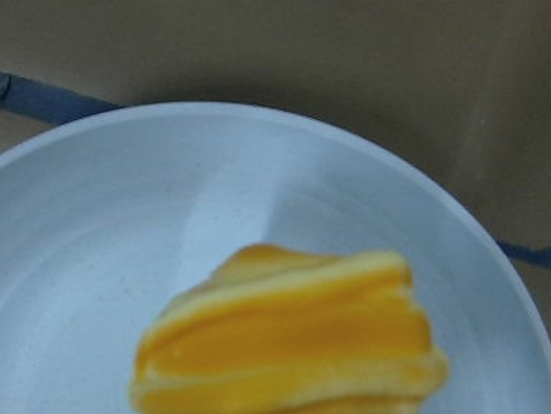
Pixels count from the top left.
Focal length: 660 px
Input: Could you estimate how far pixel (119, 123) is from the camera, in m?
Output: 0.164 m
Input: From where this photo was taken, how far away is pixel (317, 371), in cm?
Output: 11.8 cm
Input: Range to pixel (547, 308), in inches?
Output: 8.0 in
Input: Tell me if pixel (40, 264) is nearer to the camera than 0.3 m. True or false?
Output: True
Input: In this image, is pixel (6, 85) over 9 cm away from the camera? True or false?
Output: True
